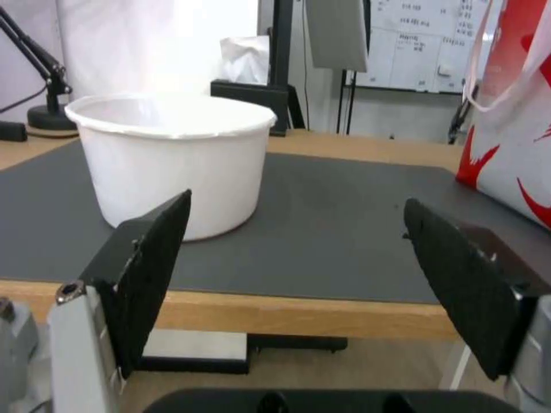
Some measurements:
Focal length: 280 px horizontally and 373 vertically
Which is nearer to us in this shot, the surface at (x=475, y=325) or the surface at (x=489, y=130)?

the surface at (x=475, y=325)

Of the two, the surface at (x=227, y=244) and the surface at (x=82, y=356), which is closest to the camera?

the surface at (x=82, y=356)

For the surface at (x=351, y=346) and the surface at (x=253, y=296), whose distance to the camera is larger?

the surface at (x=351, y=346)

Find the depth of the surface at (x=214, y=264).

approximately 283 millimeters

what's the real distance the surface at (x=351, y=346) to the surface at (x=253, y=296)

approximately 1157 millimeters

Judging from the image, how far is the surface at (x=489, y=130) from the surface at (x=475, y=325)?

approximately 463 millimeters

